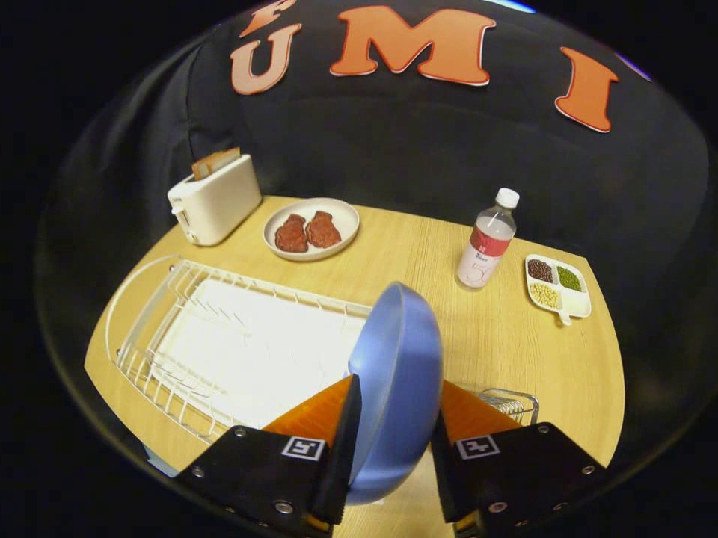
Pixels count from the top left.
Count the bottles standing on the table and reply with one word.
One

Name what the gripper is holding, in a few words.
A blue bowl

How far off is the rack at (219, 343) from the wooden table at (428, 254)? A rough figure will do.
39 cm.

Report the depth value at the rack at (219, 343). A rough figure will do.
31 cm.

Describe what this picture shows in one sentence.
A gripper holds a blue bowl above a wooden table with a white wire rack, a toaster, a plate of brown-red food, a bottle and a divided dish, in front of a black backdrop with orange letters.

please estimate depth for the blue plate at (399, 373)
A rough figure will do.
9 cm.

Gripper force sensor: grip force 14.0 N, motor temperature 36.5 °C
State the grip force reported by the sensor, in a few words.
14.0 N

